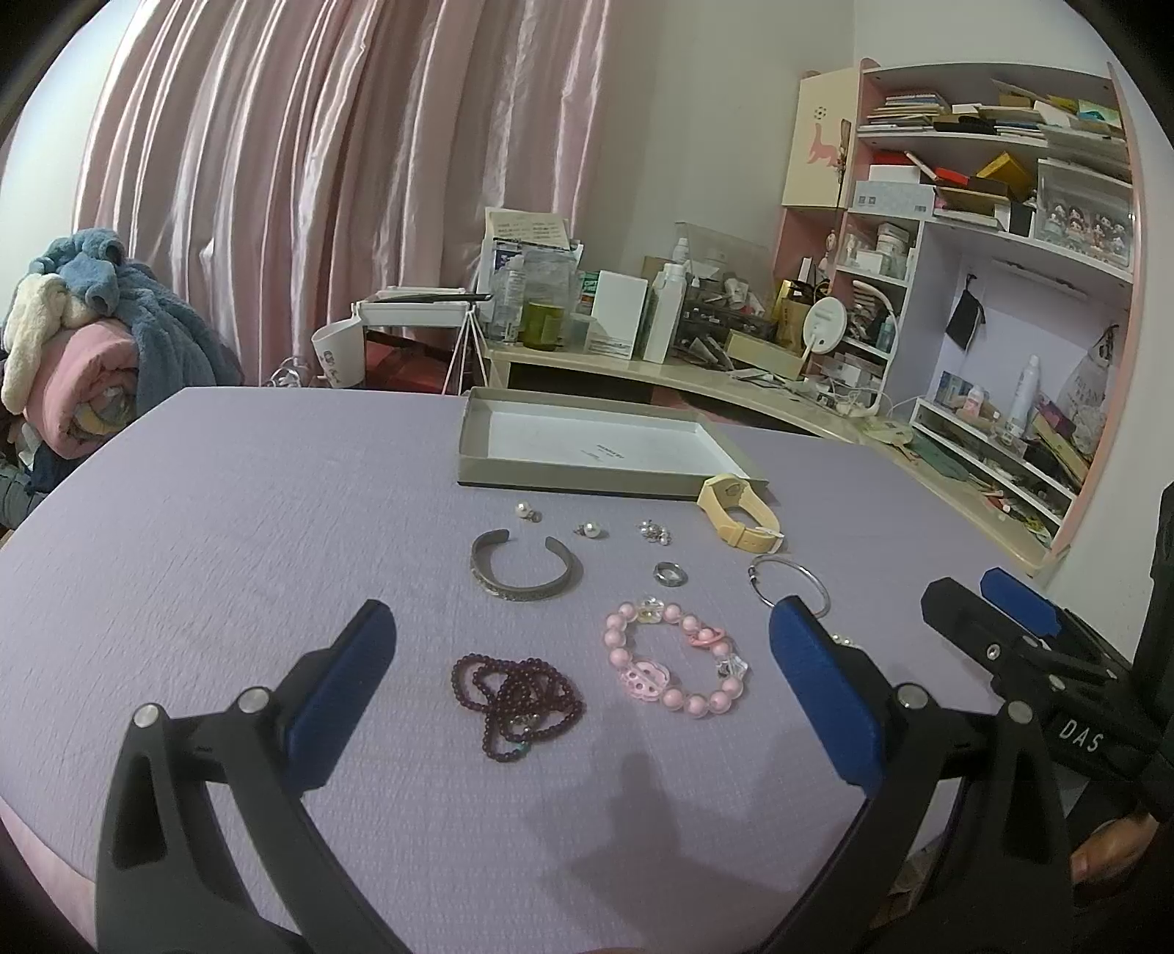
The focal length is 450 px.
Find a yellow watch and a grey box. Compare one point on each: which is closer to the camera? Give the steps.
Yellow watch: at (723, 492), depth ≈ 39.2 cm
Grey box: at (519, 439), depth ≈ 47.1 cm
Compare the depths: 39.2 < 47.1
Answer: yellow watch
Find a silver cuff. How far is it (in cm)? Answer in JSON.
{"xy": [478, 561], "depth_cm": 28.9}
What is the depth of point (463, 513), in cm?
33.4
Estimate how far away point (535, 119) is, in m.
0.916
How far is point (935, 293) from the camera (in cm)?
83.8
